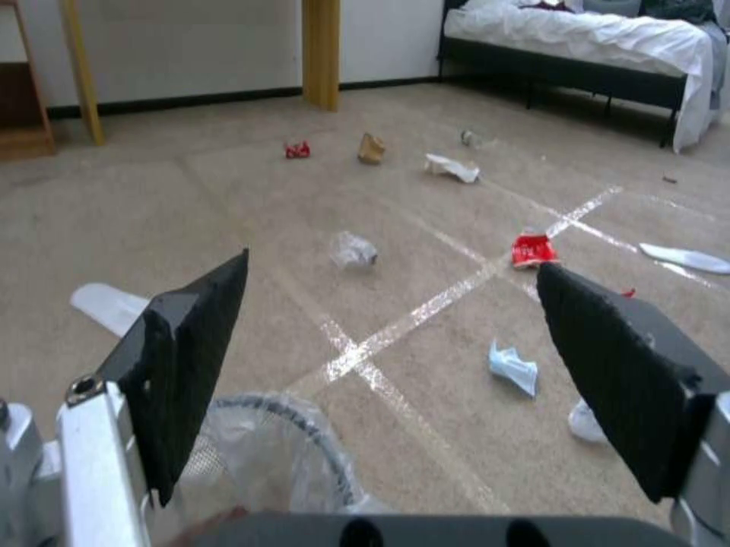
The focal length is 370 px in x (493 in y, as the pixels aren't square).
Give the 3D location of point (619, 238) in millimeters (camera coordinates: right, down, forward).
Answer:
(934, -97, 1367)

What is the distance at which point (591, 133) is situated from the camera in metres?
2.565

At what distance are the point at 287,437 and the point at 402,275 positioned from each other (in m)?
0.756

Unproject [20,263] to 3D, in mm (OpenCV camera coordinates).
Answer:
(-911, -20, 975)

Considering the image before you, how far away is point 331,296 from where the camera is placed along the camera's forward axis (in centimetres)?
97.5

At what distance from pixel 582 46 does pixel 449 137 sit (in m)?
1.333

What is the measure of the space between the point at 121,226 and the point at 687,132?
10.075 ft

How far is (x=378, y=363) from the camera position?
2.660 feet

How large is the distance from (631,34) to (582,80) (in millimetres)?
341

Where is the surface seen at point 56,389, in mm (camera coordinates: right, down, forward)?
(-580, 164, 693)

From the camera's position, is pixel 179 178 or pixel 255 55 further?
pixel 255 55

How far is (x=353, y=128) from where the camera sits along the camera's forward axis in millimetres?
2211

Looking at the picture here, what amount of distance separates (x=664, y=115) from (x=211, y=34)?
3.461m

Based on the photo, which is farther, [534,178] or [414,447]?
[534,178]

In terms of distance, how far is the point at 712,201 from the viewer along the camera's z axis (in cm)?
172.8

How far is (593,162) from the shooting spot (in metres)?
2.050

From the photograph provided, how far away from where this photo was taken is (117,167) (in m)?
1.504

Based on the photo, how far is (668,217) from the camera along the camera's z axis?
1551 mm

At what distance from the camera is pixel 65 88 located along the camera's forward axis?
1.878 metres

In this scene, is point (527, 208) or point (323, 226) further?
point (527, 208)

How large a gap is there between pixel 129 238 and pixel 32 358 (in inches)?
16.54

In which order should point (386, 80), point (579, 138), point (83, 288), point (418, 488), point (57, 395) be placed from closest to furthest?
point (418, 488) → point (57, 395) → point (83, 288) → point (579, 138) → point (386, 80)

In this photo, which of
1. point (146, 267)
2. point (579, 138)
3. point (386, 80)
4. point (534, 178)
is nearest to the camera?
point (146, 267)
